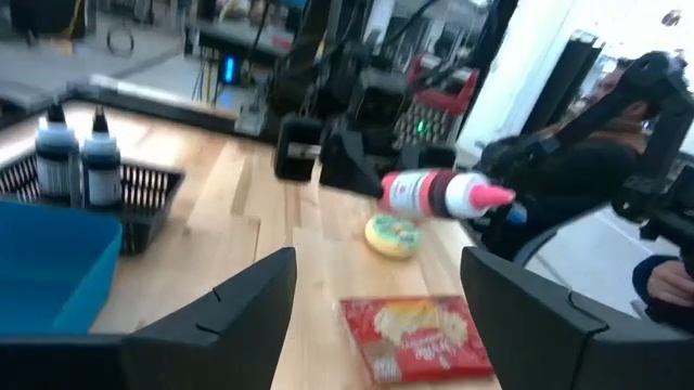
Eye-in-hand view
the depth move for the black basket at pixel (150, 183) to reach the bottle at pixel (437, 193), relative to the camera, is closer
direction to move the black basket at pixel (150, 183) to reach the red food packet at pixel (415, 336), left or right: right
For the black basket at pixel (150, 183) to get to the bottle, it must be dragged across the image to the right.
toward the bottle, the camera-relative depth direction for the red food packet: closer
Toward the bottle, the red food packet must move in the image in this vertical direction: up.
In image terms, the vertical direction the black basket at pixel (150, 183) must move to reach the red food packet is down.
